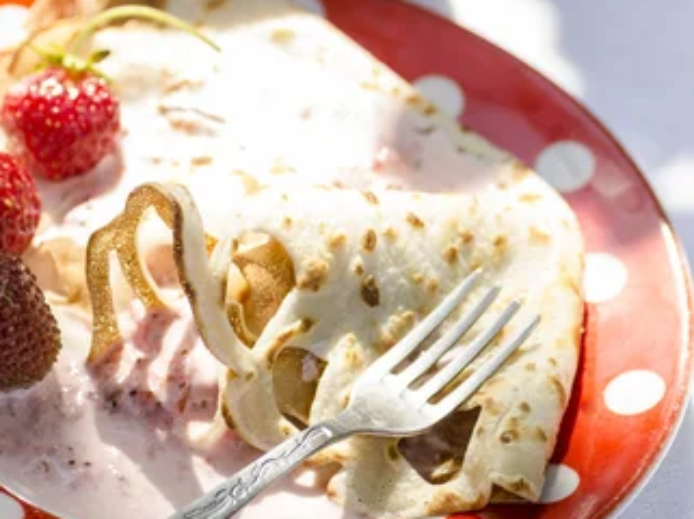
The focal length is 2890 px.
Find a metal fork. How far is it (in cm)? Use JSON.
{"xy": [210, 511], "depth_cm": 60.0}
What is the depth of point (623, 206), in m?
0.710
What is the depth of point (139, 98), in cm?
72.1
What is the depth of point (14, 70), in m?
0.716
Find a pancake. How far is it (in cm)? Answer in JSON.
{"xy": [299, 210], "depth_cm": 66.6}
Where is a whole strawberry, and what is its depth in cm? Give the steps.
Pixel: (74, 100)
Edges: (27, 156), (152, 7)
Span in pixels = √((152 - 27)² + (156 - 7)²) = 194 px
Physical span ≈ 4.7 cm
Distance from the camera = focal length × physical span / span in pixels = 2890 × 4.7 / 194 = 70.0 cm
